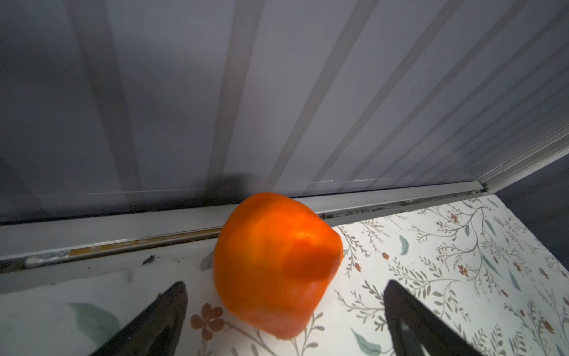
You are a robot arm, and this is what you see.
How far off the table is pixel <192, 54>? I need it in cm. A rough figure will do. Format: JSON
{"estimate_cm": 11}
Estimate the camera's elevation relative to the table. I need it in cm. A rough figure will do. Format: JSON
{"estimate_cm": 16}
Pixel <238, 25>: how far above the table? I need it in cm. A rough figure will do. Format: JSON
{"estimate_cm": 12}
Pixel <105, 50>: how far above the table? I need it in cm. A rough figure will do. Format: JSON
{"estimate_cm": 10}
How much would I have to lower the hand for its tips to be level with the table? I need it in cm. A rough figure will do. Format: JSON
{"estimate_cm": 6}
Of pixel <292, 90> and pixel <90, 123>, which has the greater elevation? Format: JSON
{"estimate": "pixel <292, 90>"}
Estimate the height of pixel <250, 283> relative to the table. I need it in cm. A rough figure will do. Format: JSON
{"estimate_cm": 5}
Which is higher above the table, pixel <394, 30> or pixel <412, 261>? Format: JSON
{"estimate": "pixel <394, 30>"}
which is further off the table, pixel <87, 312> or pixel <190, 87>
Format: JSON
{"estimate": "pixel <190, 87>"}
